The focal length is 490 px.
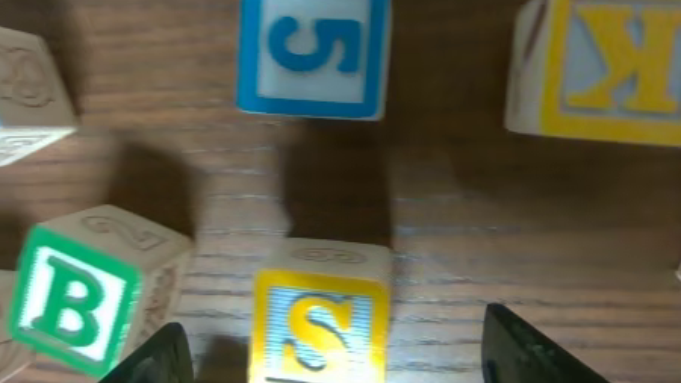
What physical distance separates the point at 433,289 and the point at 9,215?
0.423 ft

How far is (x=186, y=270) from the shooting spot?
0.142 metres

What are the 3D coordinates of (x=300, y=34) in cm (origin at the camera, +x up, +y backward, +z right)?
(3.2, -9.9, -0.8)

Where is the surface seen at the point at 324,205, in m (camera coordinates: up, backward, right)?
(-0.004, -0.135, -0.004)

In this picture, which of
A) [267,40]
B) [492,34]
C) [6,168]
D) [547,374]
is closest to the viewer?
[547,374]

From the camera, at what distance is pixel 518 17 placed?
12.0 cm

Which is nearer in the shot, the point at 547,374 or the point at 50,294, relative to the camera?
the point at 547,374

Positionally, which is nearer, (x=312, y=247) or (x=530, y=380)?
(x=530, y=380)

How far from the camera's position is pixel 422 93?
12.8cm

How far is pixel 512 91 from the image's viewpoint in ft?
0.396

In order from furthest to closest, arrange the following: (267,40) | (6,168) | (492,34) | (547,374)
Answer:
(6,168) → (492,34) → (267,40) → (547,374)

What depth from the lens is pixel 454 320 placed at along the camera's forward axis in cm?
13.5

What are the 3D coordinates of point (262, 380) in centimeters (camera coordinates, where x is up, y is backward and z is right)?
(-4.3, -11.1, -1.8)

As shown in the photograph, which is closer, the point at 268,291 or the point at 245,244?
the point at 268,291

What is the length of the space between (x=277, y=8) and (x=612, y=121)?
0.069m

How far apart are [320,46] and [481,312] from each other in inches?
3.24

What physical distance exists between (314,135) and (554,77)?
62 millimetres

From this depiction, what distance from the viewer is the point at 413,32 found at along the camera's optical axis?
126 millimetres

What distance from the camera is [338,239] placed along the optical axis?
136mm

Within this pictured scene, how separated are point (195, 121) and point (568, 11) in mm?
95

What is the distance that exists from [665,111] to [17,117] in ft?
0.468

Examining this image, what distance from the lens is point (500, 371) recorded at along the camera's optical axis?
0.088 m

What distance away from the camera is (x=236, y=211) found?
0.453ft
